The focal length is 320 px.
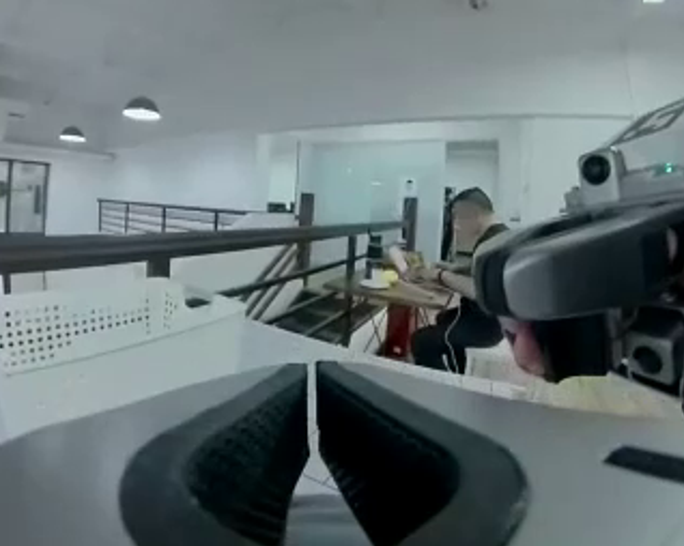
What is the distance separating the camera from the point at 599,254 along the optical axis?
9.2 cm

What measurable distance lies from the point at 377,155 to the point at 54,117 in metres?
6.532

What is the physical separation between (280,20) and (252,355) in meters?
4.310

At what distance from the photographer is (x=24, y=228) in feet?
17.235

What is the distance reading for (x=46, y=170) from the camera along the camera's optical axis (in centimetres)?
519.3

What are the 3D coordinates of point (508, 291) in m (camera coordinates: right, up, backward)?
(0.059, -0.008, -0.111)

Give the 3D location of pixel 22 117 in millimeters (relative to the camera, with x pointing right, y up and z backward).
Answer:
(-5752, 2509, -3778)

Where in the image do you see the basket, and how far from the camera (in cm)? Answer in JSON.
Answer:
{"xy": [80, 334], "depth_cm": 46.8}

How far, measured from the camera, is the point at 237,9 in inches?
119.59

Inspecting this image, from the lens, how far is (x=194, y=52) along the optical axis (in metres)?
3.979

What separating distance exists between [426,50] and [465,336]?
9.800 feet

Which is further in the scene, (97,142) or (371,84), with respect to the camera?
(97,142)

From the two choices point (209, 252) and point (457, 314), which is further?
point (457, 314)

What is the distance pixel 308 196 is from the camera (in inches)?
165.34

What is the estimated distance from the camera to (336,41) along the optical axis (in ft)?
10.731

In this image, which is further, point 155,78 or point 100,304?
point 155,78

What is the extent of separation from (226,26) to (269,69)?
0.898m

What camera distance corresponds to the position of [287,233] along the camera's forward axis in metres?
1.411
